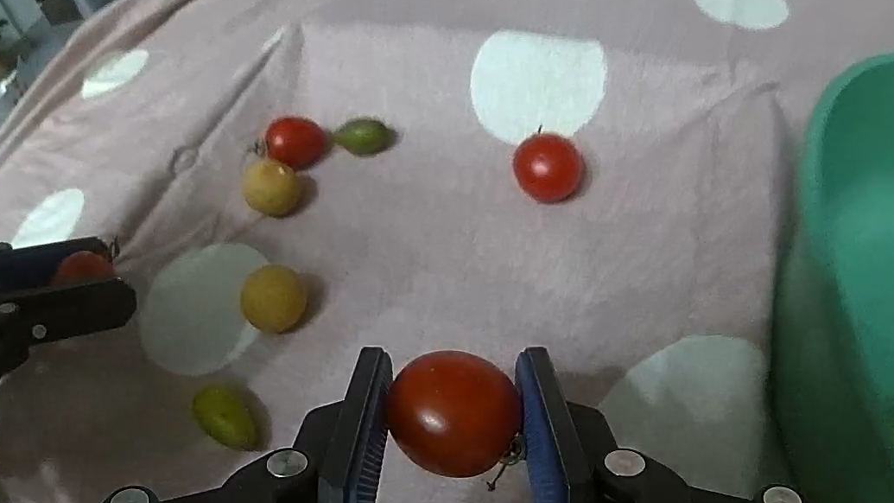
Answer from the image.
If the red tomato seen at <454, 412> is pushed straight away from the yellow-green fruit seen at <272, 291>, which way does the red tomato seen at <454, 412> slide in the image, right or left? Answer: right
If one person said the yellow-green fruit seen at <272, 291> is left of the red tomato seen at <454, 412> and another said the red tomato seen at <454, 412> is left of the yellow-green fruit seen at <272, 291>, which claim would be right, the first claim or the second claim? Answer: the first claim
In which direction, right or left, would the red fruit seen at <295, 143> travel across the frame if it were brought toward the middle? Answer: right
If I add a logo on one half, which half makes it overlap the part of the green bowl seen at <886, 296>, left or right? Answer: right
